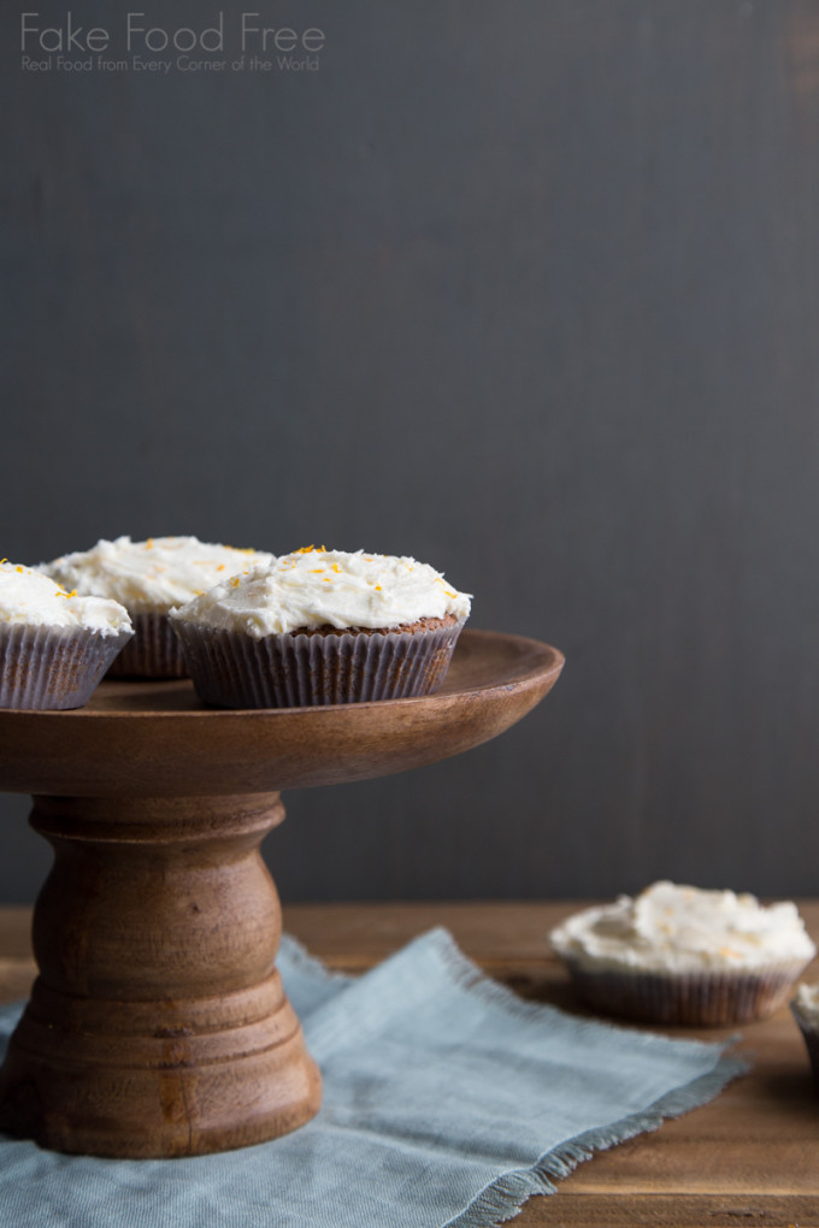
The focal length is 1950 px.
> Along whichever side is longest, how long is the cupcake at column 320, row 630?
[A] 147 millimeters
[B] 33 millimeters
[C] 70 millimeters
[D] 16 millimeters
C
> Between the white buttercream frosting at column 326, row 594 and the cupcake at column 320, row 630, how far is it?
10 millimeters.
